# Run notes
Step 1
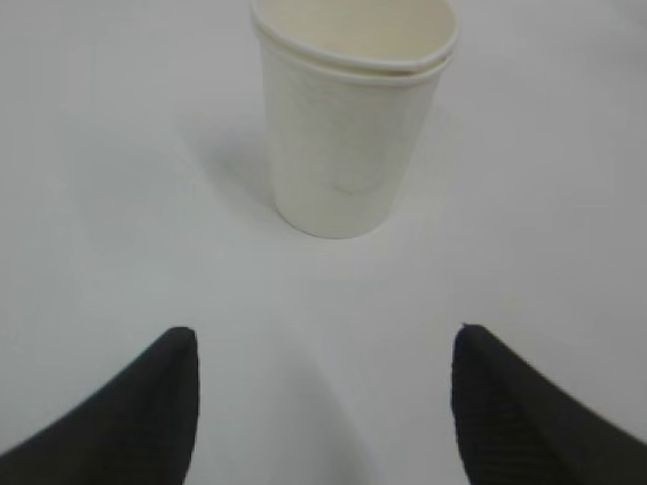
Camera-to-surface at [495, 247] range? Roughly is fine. 234 mm.
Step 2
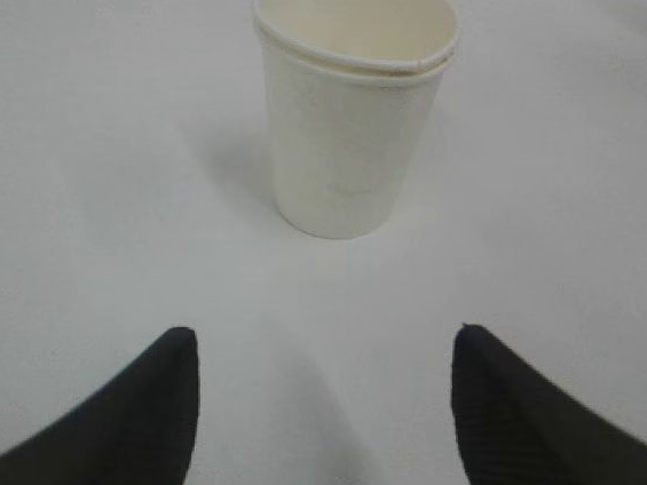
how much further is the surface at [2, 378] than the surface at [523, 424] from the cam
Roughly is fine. 93 mm.
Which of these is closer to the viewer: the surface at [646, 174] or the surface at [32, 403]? The surface at [32, 403].
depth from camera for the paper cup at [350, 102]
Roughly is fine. 175 mm.
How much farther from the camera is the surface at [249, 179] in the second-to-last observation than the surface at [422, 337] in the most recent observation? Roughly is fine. 51 mm.
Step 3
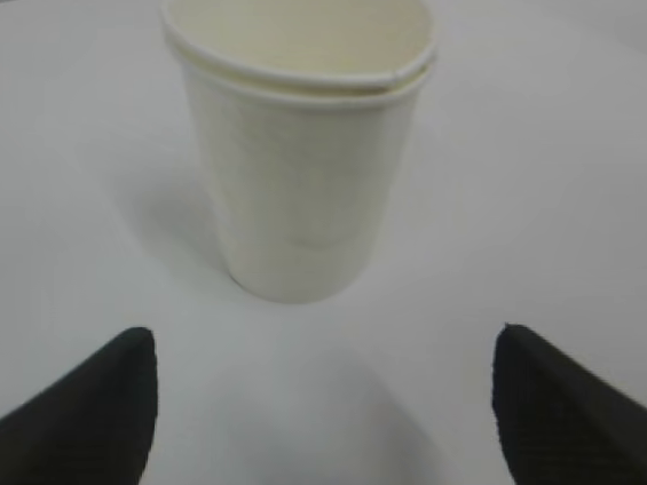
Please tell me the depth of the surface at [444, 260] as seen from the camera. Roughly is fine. 200 mm.
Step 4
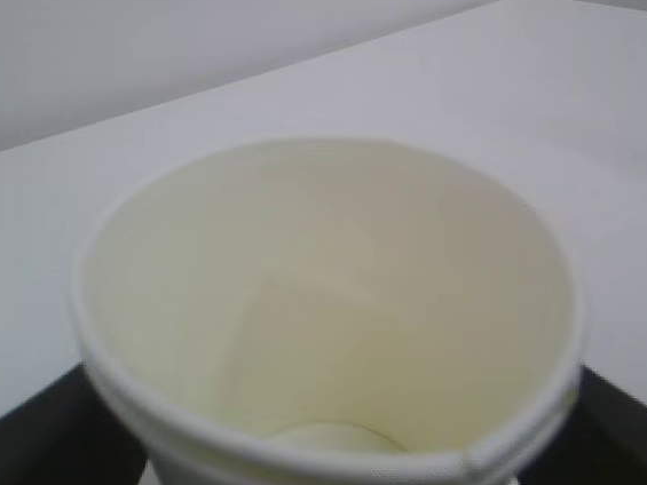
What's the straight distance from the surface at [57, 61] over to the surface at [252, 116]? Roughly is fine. 111 mm.
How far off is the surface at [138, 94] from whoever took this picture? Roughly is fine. 355 mm.
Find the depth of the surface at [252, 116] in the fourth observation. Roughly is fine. 327 mm.
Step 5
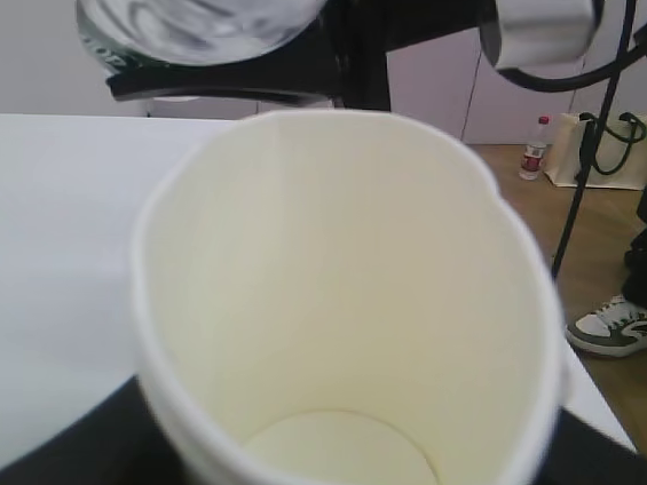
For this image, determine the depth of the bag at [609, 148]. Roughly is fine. 1817 mm.
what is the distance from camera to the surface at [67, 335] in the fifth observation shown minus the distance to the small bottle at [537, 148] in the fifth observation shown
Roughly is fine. -1628 mm.
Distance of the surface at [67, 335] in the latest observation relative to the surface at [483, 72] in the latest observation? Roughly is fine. 1887 mm.
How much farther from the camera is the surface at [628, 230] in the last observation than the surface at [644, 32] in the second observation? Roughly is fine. 1252 mm.
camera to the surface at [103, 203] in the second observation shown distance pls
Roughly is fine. 234 mm.
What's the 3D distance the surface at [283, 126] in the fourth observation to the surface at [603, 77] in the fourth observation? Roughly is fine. 227 mm.
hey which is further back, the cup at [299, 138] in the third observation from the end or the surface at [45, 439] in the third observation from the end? The cup at [299, 138] in the third observation from the end.
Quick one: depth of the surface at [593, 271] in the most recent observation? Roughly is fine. 1454 mm.
